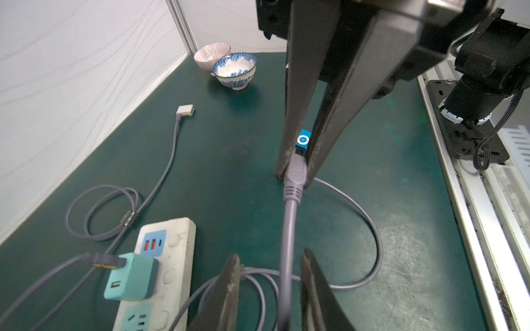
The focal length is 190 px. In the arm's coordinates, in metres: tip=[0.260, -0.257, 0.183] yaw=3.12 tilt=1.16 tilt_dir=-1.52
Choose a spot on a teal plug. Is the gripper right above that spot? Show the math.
Teal plug: at (131, 280)
Going straight down, the gripper lands at: (285, 298)
Offset right in the picture ~ -0.160 m
Offset up in the picture ~ 0.011 m
Picture right, in the arm's axes = (cos(yaw), sin(yaw)) = (cos(3.12), sin(3.12)) = (-1.000, 0.022)
Picture up, in the arm's axes = (-sin(yaw), cos(yaw)) = (-0.022, -1.000)
Move = offset right * picture right + offset up * picture up = -0.160 * (-1.000, 0.022) + 0.011 * (-0.022, -1.000) = (0.160, -0.015) m
Goal = tip + move = (0.260, -0.257) + (0.160, -0.015) = (0.420, -0.272) m
Length of the move = sqrt(0.160**2 + (-0.015)**2) = 0.161 m
Lined up (within 0.02 m)? 0.161 >= 0.02, so no
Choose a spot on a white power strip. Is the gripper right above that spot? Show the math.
White power strip: at (166, 239)
Going straight down, the gripper lands at: (285, 298)
Offset right in the picture ~ -0.162 m
Offset up in the picture ~ 0.064 m
Picture right, in the arm's axes = (cos(yaw), sin(yaw)) = (cos(3.12), sin(3.12)) = (-1.000, 0.022)
Picture up, in the arm's axes = (-sin(yaw), cos(yaw)) = (-0.022, -1.000)
Move = offset right * picture right + offset up * picture up = -0.162 * (-1.000, 0.022) + 0.064 * (-0.022, -1.000) = (0.161, -0.068) m
Goal = tip + move = (0.260, -0.257) + (0.161, -0.068) = (0.421, -0.325) m
Length of the move = sqrt(0.161**2 + (-0.068)**2) = 0.175 m
Lined up (within 0.02 m)? 0.175 >= 0.02, so no
